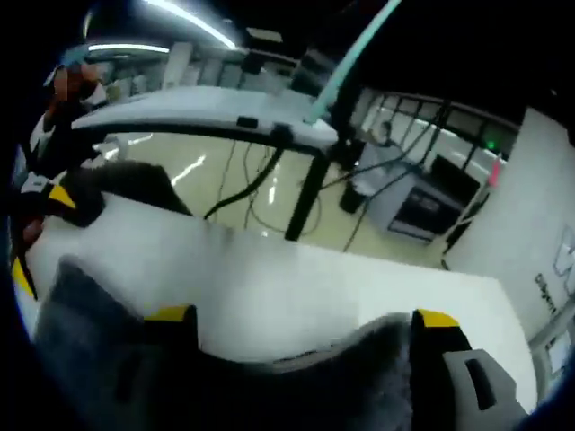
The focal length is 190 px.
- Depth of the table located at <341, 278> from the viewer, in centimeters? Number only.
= 20.7
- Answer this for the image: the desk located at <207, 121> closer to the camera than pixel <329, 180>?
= Yes.
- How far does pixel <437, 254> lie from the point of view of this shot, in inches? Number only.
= 81.4
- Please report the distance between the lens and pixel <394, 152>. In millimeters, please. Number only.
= 1828
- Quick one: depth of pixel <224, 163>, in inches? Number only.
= 76.7
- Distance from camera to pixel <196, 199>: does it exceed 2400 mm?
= No.
